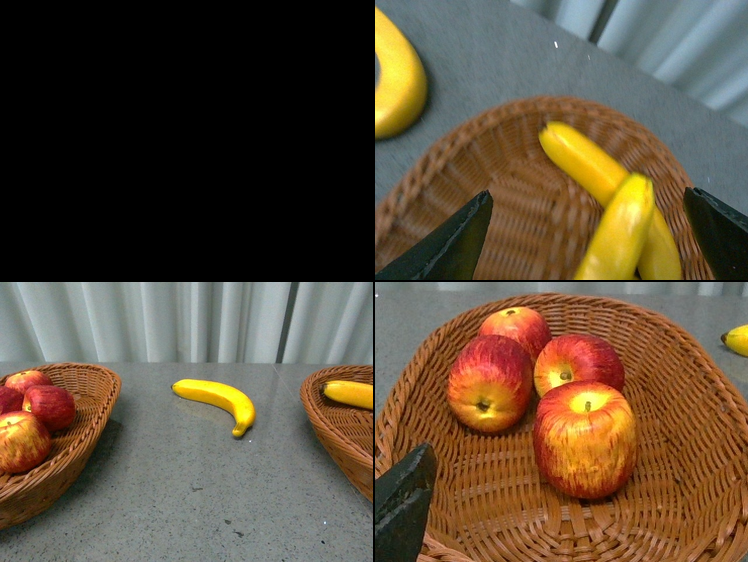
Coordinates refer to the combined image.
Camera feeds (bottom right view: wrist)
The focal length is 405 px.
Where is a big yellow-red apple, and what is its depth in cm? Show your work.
Pixel: (585, 438)
Edge pixels: (585, 381), (585, 498)
Apparent size = 498 - 381 = 117 px
True size ~ 7.3 cm
Depth = focal length * true size / apparent size = 405 * 7.3 / 117 = 25.3 cm
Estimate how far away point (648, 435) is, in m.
0.33
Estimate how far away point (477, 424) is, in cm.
30.8
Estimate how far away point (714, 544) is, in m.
0.18
